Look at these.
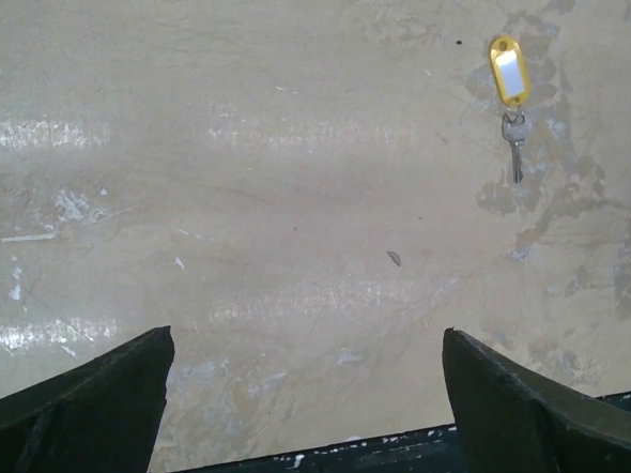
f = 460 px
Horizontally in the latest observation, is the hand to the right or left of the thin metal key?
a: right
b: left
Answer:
b
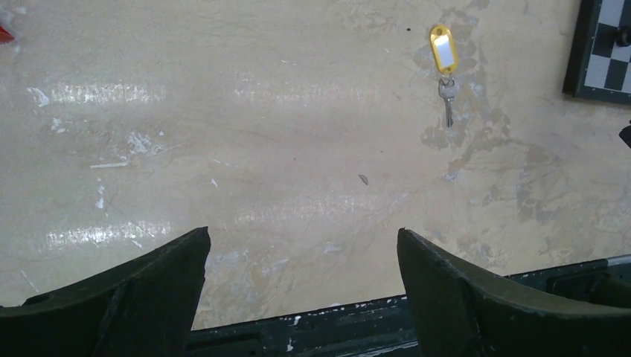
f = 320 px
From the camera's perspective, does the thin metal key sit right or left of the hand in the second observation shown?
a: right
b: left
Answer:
a
